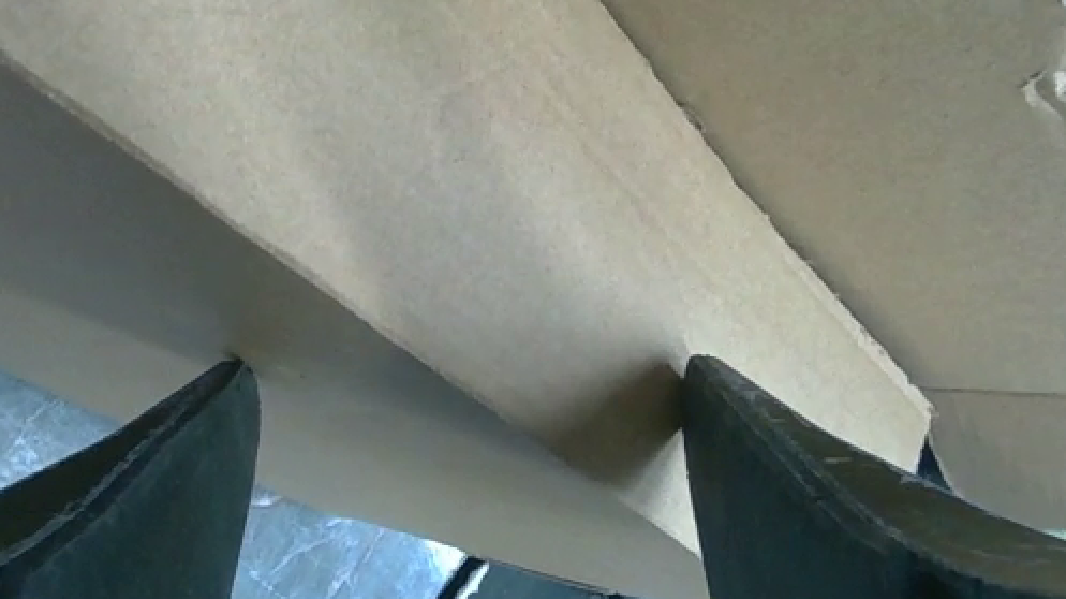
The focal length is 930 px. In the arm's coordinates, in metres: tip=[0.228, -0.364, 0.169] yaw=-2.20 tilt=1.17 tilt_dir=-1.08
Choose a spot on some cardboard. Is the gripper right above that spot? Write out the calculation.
Cardboard: at (99, 41)
Going straight down, the gripper lands at: (465, 376)
Gap right in the image ≈ -0.068 m
Gap up in the image ≈ 0.035 m
Image right, in the arm's axes = (cos(yaw), sin(yaw)) = (cos(-2.20), sin(-2.20)) = (-0.589, -0.808)
Image up, in the arm's axes = (-sin(yaw), cos(yaw)) = (0.808, -0.589)
Move = gap right × image right + gap up × image up = -0.068 × (-0.589, -0.808) + 0.035 × (0.808, -0.589) = (0.068, 0.034) m
New position = tip + move = (0.228, -0.364) + (0.068, 0.034) = (0.296, -0.330) m
Distance to move = √(0.068² + 0.034²) = 0.076 m
Lined up (within 0.02 m)? 0.076 ≥ 0.02, so no
